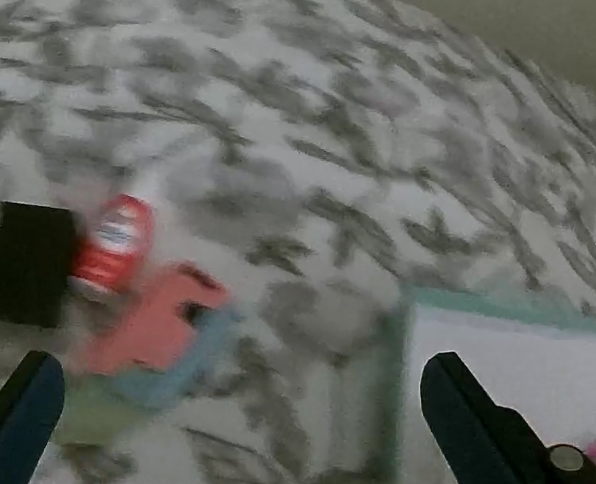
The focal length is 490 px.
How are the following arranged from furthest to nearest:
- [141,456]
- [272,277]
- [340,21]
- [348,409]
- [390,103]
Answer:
[340,21], [390,103], [272,277], [348,409], [141,456]

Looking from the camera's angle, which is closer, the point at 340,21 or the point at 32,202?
the point at 32,202

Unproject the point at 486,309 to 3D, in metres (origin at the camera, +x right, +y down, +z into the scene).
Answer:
(0.104, 0.037, 0.255)

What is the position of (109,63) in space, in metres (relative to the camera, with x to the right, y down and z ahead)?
(-0.123, -0.119, 0.293)

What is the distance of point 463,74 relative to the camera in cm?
40.2

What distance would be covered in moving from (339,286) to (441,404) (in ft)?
0.52

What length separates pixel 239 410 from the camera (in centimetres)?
21.5

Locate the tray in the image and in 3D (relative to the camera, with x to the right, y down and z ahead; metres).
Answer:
[560, 374], at (0.169, 0.084, 0.273)

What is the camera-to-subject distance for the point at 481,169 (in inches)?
13.41

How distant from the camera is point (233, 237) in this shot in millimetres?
258

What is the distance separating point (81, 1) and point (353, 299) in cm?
29.8

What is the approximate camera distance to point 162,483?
0.19 metres

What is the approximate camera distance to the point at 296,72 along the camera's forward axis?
0.34m

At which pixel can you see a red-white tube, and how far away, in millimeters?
(119, 247), 217 millimeters

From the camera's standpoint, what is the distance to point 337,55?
361 millimetres

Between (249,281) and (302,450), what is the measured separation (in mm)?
89

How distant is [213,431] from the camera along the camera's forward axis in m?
0.21

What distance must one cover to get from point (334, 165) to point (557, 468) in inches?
9.25

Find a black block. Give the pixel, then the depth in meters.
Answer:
(25, 275), 0.189 meters

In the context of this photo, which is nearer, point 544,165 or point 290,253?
point 290,253
